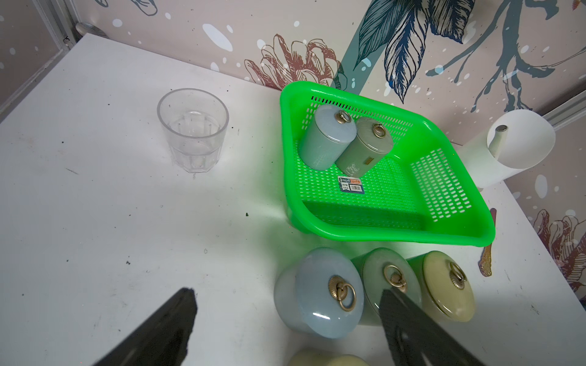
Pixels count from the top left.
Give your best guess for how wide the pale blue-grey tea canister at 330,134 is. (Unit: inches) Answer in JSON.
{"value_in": 2.7}
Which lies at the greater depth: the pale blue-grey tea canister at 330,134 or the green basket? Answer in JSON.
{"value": "green basket"}
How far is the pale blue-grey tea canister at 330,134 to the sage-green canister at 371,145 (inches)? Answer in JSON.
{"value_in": 2.9}
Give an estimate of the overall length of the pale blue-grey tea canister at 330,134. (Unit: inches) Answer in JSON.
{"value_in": 4.2}
